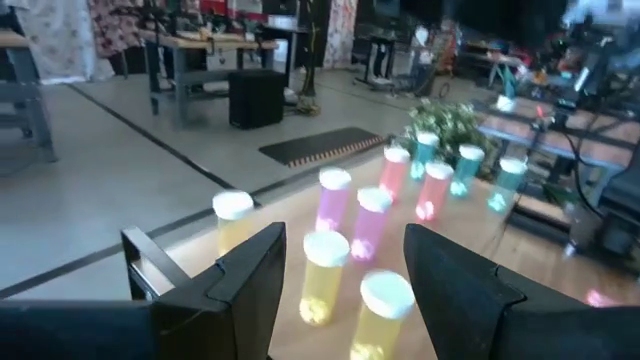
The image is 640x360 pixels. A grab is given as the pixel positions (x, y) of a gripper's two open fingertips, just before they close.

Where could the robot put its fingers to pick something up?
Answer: [[296, 257], [351, 307]]

